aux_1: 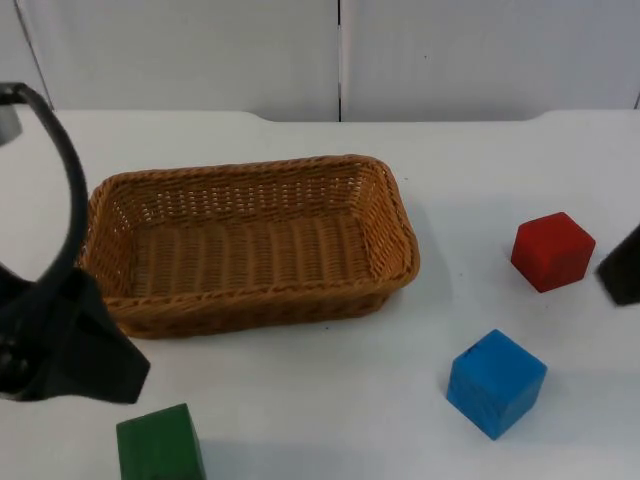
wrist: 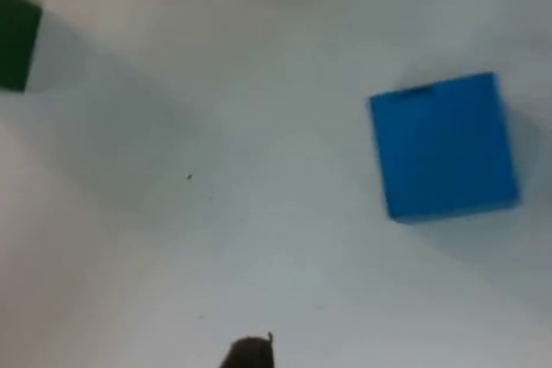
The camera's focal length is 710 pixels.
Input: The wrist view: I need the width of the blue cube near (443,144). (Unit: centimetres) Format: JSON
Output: {"estimate_cm": 4.8}
